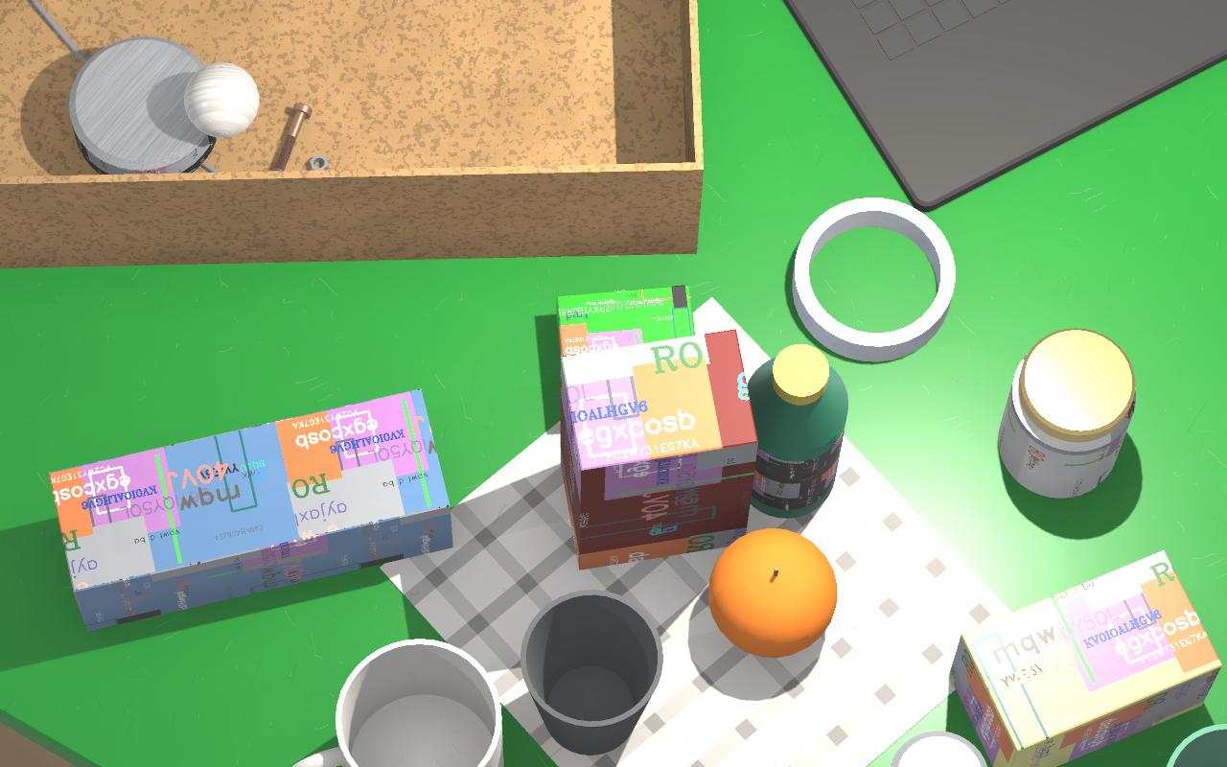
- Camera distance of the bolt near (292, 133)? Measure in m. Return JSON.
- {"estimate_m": 2.40}
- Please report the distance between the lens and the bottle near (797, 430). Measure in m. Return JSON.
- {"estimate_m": 2.22}
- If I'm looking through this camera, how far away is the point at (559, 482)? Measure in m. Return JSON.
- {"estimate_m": 2.34}
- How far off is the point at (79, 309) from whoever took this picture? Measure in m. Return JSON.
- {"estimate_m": 2.37}
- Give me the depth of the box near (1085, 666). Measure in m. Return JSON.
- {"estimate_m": 2.22}
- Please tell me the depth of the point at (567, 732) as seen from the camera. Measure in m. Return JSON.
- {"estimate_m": 2.22}
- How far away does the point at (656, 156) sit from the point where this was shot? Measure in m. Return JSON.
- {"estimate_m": 2.41}
